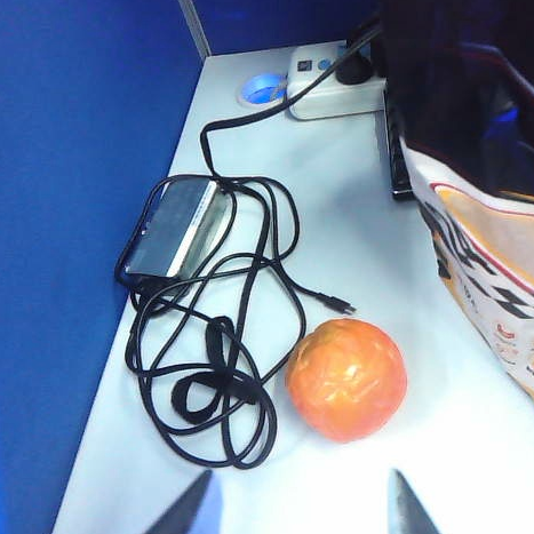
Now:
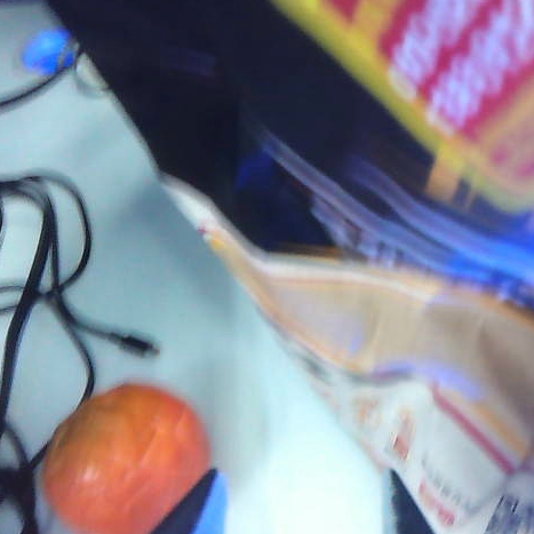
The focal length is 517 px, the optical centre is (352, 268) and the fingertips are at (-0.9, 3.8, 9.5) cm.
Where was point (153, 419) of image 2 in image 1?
[373, 339]
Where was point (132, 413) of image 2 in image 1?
[358, 332]
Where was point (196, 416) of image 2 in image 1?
[398, 348]
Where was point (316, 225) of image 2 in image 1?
out of view
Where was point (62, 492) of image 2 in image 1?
[309, 383]
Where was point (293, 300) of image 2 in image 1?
[508, 233]
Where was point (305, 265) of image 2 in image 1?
[524, 205]
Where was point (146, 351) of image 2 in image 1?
[346, 308]
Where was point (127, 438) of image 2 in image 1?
[357, 348]
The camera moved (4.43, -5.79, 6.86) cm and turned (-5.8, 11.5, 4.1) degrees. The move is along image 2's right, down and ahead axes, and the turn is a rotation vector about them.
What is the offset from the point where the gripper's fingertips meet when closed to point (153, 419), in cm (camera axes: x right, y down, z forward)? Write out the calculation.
In image 1: (373, 339)
Lens distortion: small
With the camera's turn undone = (373, 339) rotated by (5.8, -11.5, -4.1) degrees = (272, 289)
Parallax in y = 289 - 419 = -130 px
Pixels from centre = 289 - 268 = 21 px
Depth = (focal length * move down - pixels from centre * move ahead) / parallax = (517 * (-5.79) - 21 * 6.86) / (-130) = (-2993.43 - 144.06) / (-130) = -3137.49 / (-130) = 24.1 cm
Right of the camera = (x - centre x) * depth / focal length = (153 - 352) * 24.1 / 517 = -9.3 cm
Down from the camera = (y - centre y) * depth / focal length = (419 - 268) * 24.1 / 517 = 7.0 cm
Offset = (right, down, depth) - fingertips = (-9.3, 7.0, 24.1) - (-0.9, 3.8, 9.5) = (-8.4, 3.2, 14.6) cm
Would closing now pinch that exact spot? no
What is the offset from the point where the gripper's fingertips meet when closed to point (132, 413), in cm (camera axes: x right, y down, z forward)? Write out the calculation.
In image 1: (358, 332)
Lens distortion: small
With the camera's turn undone = (358, 332) rotated by (5.8, -11.5, -4.1) degrees = (256, 283)
Parallax in y = 283 - 413 = -130 px
Pixels from centre = 283 - 268 = 15 px
Depth = (focal length * move down - pixels from centre * move ahead) / parallax = (517 * (-5.79) - 15 * 6.86) / (-130) = (-2993.43 - 102.9) / (-130) = -3096.33 / (-130) = 23.8 cm
Right of the camera = (x - centre x) * depth / focal length = (132 - 352) * 23.8 / 517 = -10.1 cm
Down from the camera = (y - centre y) * depth / focal length = (413 - 268) * 23.8 / 517 = 6.7 cm
Offset = (right, down, depth) - fingertips = (-10.1, 6.7, 23.8) - (-0.9, 3.8, 9.5) = (-9.2, 2.9, 14.3) cm
Would closing now pinch that exact spot? no
